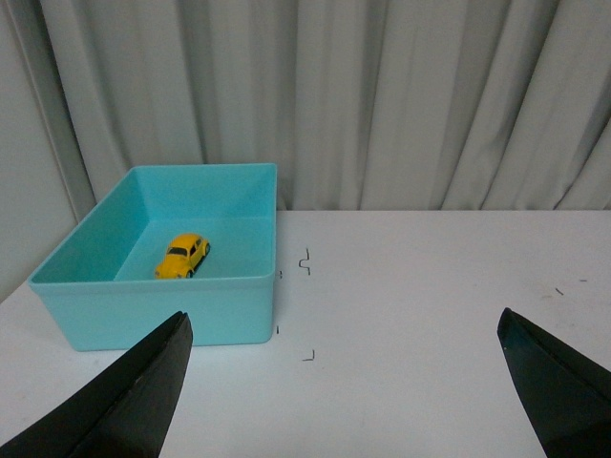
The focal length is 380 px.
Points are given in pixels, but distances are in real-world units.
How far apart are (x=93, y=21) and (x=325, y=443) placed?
1.901 feet

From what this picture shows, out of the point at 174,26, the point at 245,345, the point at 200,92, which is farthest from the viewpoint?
the point at 200,92

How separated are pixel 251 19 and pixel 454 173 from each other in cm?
39.6

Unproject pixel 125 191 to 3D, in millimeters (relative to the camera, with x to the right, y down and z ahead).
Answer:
(-268, -64, 566)

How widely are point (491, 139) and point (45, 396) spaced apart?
67.3cm

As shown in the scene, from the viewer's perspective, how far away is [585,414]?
7.4cm

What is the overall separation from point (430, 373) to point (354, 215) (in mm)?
351

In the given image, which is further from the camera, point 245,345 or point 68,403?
point 245,345

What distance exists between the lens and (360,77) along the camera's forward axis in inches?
21.31

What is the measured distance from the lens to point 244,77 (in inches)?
21.34

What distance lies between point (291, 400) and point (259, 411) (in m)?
0.03

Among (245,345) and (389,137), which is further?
(389,137)

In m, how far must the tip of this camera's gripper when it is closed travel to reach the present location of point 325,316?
0.37

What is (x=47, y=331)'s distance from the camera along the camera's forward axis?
1.446ft

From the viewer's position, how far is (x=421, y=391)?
381 mm

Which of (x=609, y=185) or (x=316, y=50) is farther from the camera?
(x=609, y=185)

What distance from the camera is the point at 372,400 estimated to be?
1.217 feet

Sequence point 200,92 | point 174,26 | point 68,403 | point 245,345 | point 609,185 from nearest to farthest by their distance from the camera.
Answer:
point 68,403, point 245,345, point 174,26, point 200,92, point 609,185

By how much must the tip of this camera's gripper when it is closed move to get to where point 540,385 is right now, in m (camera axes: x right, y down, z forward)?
(0.044, 0.013, -0.017)

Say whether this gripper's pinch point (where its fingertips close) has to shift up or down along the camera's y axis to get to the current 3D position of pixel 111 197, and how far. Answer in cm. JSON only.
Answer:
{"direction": "up", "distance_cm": 7.3}

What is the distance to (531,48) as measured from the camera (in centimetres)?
54.2

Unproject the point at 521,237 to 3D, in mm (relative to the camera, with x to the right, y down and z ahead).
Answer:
(368, 4, 644)

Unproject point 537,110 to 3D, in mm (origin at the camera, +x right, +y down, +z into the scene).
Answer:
(350, -188, 570)

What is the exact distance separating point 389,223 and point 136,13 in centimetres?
49.2

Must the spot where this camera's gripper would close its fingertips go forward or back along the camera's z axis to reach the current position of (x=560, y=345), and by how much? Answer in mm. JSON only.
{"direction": "back", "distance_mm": 18}

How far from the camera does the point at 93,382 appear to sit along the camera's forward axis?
0.07m

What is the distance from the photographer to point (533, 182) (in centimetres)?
64.0
